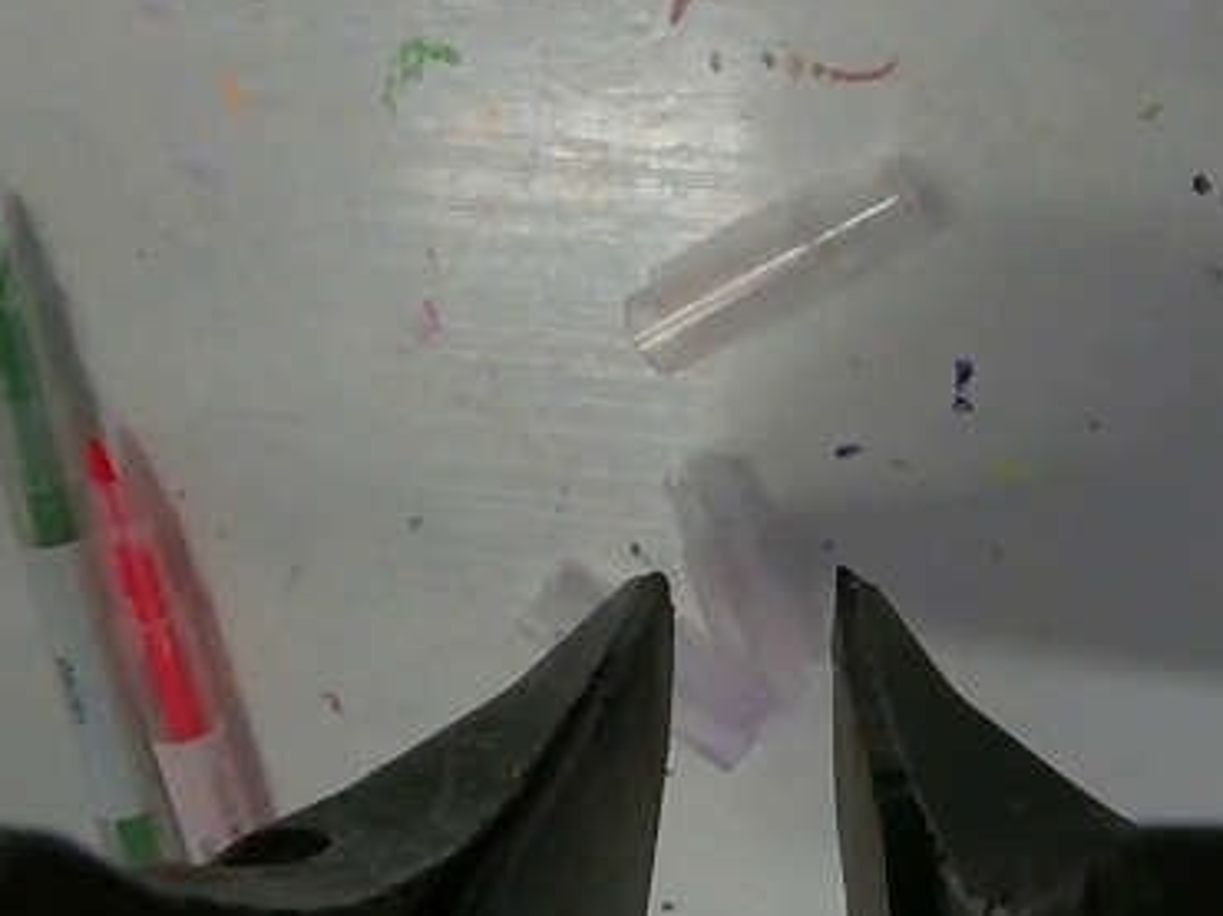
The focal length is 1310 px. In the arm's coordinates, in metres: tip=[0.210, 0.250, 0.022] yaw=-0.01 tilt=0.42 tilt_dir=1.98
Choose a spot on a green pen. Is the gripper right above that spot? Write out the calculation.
Green pen: pixel (130, 808)
Where the gripper would land: (772, 548)
Gap right in the image ≈ -0.098 m
Gap up in the image ≈ -0.053 m
Image right, in the arm's axes = (cos(yaw), sin(yaw)) = (cos(-0.01), sin(-0.01)) = (1.000, -0.010)
Image up, in the arm's axes = (-sin(yaw), cos(yaw)) = (0.010, 1.000)
Move = gap right * image right + gap up * image up = -0.098 * (1.000, -0.010) + (-0.053) * (0.010, 1.000) = (-0.099, -0.052) m
New position = tip + move = (0.210, 0.250) + (-0.099, -0.052) = (0.111, 0.198) m
Length of the move = sqrt((-0.099)^2 + (-0.052)^2) = 0.112 m
Lined up (within 0.02 m)? 0.112 >= 0.02, so no
